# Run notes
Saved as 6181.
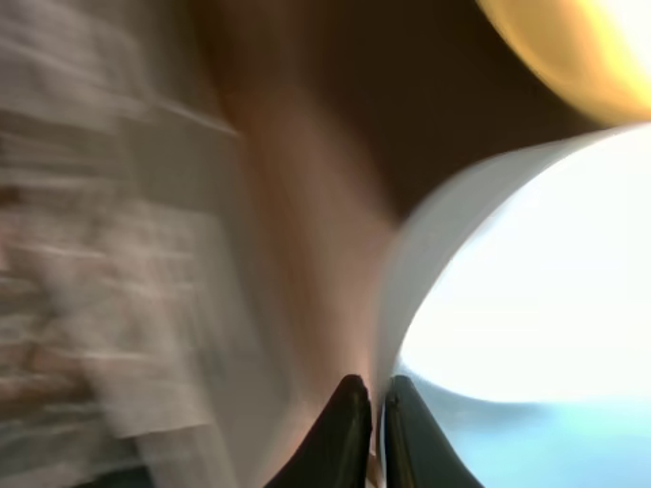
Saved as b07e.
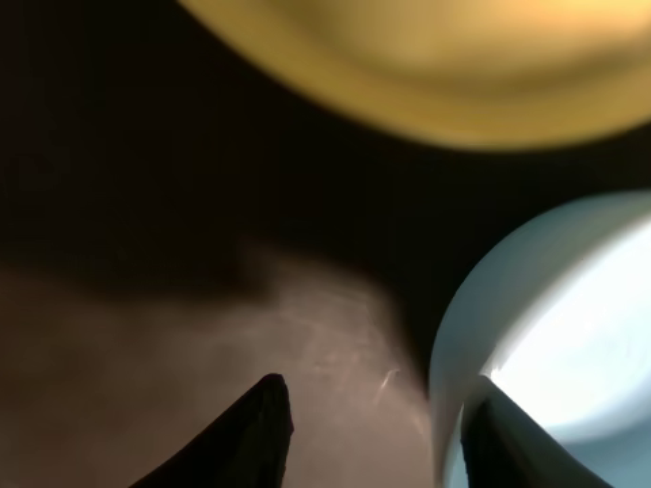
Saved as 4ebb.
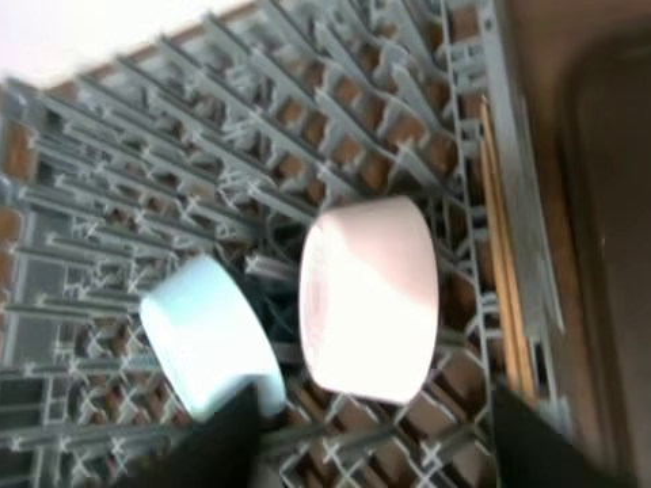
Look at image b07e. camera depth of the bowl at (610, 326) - 11.6 centimeters
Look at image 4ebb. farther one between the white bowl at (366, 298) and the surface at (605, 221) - The surface at (605, 221)
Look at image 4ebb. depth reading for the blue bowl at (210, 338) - 26.2 centimeters
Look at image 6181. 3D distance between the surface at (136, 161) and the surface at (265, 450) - 15.3 centimeters
